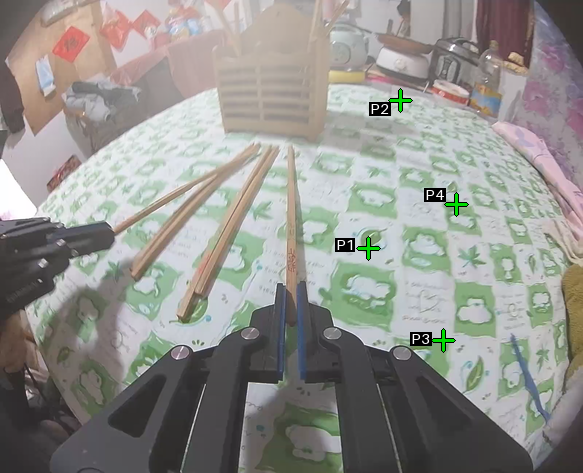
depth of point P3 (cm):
10.4
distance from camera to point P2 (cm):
43.4
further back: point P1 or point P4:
point P4
